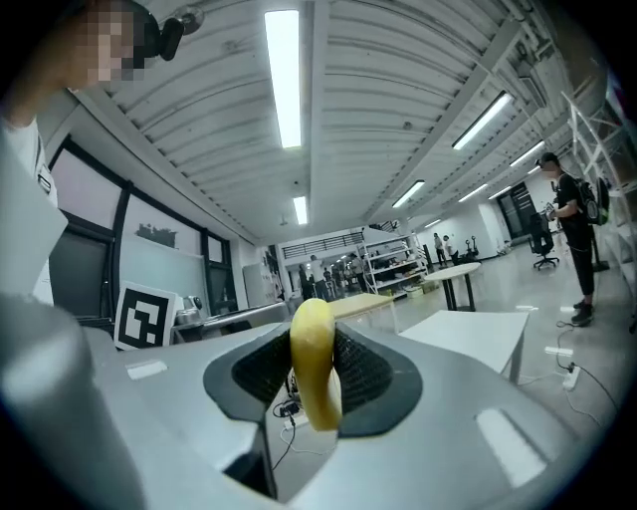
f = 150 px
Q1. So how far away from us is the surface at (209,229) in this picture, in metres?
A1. 2.507m

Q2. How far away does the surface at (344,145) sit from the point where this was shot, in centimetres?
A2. 173.7cm

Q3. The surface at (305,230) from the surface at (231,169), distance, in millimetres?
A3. 2695mm

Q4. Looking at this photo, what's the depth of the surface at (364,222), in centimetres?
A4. 423.3cm

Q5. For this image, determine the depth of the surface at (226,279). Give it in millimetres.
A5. 2904mm

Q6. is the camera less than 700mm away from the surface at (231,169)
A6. nope

